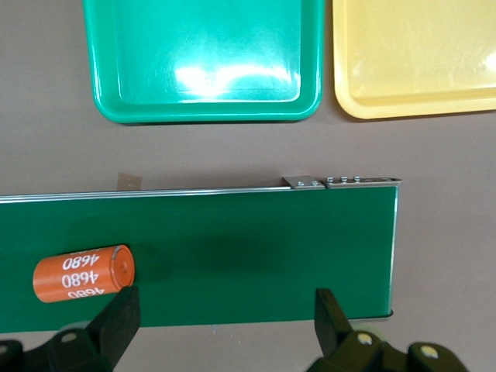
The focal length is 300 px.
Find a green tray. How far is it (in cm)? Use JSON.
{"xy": [184, 60], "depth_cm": 34.3}
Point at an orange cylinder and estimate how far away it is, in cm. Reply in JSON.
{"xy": [98, 271], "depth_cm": 28.1}
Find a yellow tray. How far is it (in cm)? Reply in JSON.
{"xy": [412, 57], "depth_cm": 34.6}
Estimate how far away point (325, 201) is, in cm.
30.9
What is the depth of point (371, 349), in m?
0.099
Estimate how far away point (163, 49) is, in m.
0.341
